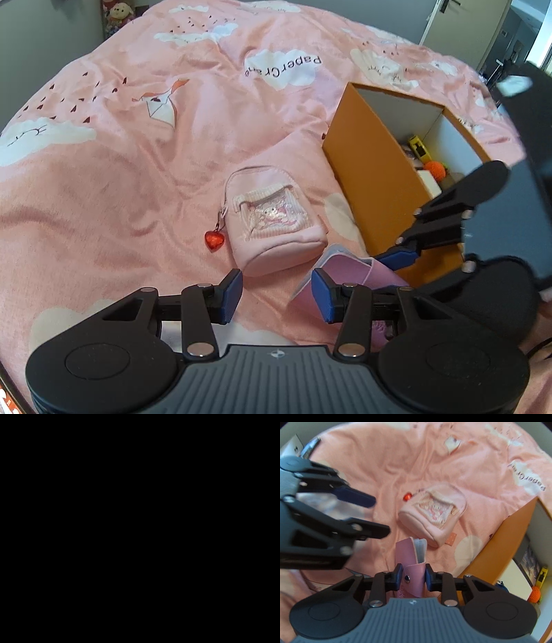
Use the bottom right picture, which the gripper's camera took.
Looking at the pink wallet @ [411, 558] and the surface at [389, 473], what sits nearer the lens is the pink wallet @ [411, 558].
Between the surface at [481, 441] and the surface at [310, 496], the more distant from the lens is the surface at [481, 441].
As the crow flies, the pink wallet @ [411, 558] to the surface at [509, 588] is 20.0cm.
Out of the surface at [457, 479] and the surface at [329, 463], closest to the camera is the surface at [329, 463].
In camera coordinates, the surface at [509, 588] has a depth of 17.2cm.
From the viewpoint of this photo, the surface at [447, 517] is 19.9cm away.
